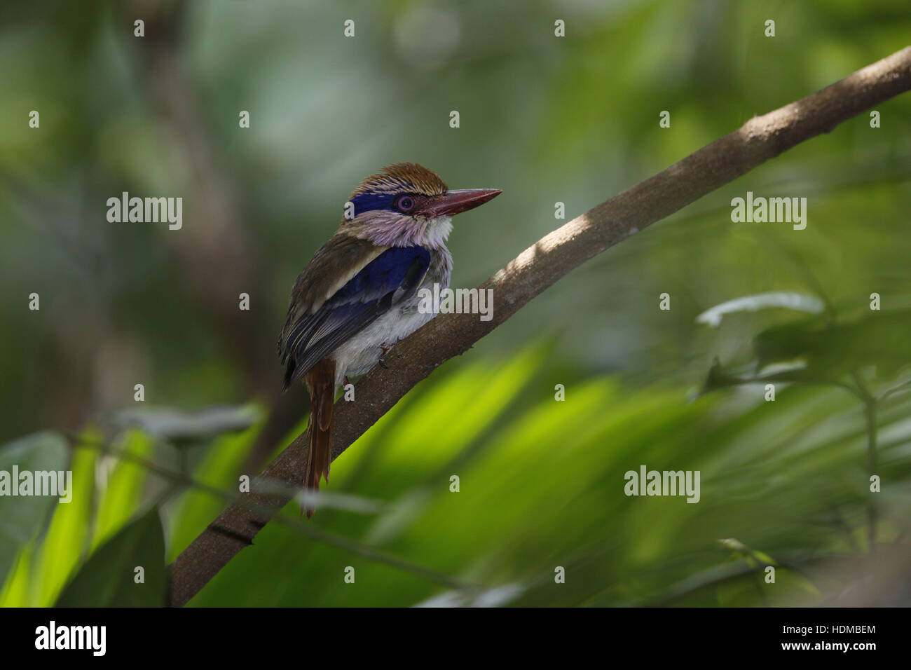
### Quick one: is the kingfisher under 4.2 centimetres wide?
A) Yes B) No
B) No

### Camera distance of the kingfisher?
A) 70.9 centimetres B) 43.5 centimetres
A) 70.9 centimetres

